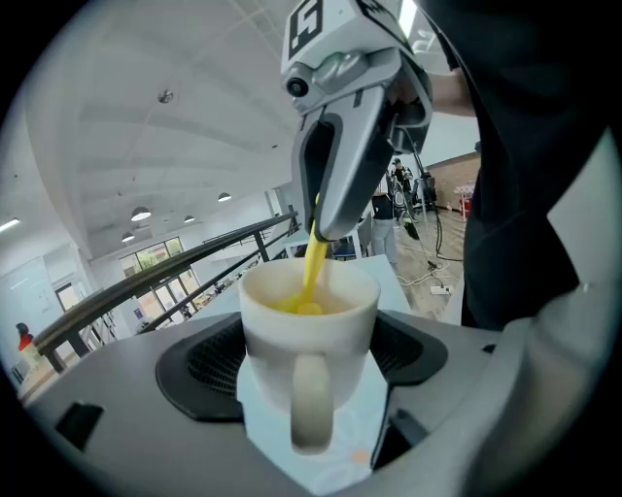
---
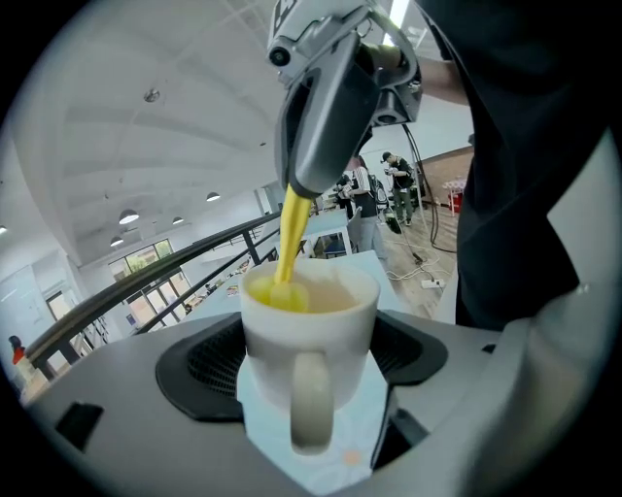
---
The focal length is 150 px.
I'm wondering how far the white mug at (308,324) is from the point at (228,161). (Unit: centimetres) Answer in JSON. {"result_cm": 663.7}
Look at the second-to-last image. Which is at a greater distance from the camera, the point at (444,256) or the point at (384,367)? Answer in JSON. {"result": "point at (444,256)"}
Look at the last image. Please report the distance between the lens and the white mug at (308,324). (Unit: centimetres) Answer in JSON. {"result_cm": 5.0}
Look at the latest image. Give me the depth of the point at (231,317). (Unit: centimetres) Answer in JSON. {"result_cm": 6.9}
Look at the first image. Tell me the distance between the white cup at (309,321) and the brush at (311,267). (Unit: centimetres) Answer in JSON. {"result_cm": 5.1}
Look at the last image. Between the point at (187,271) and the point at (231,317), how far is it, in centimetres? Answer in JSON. {"result_cm": 824.4}
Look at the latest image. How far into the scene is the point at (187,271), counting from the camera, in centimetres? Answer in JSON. {"result_cm": 573.7}
